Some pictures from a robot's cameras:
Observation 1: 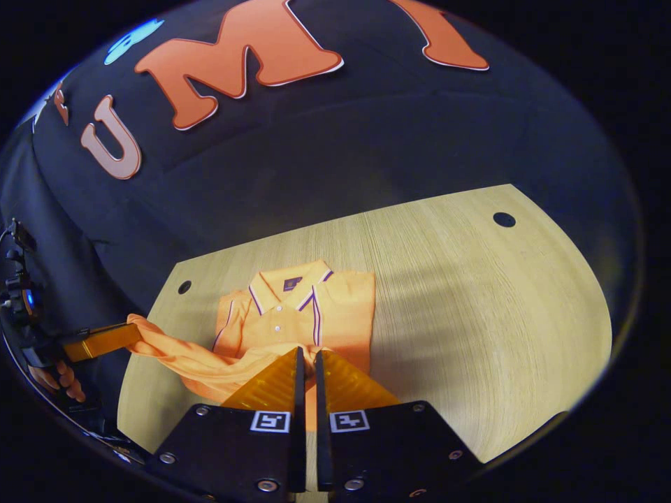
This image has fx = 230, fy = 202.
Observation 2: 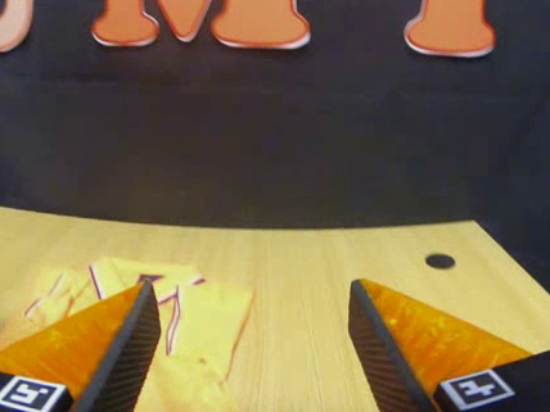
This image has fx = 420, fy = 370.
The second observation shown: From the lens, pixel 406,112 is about 63.7 centimetres away.
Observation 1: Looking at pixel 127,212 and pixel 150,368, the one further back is pixel 127,212.
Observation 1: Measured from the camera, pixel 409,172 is 44.7 centimetres away.
